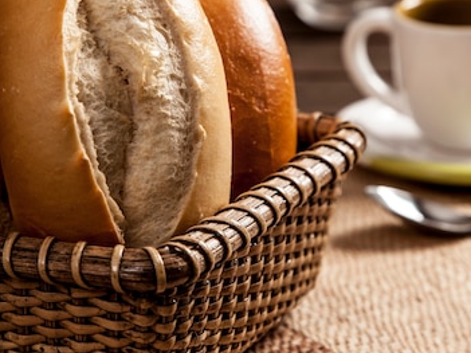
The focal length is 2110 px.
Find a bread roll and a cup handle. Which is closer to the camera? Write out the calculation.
Bread roll: pixel (103, 83), depth ≈ 68.8 cm
Cup handle: pixel (362, 57), depth ≈ 93.5 cm
Depths: 68.8 < 93.5
Closer: bread roll
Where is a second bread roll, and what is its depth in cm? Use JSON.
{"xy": [248, 69], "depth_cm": 72.7}
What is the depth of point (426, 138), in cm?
90.3
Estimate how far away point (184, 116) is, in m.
0.687
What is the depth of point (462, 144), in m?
0.889
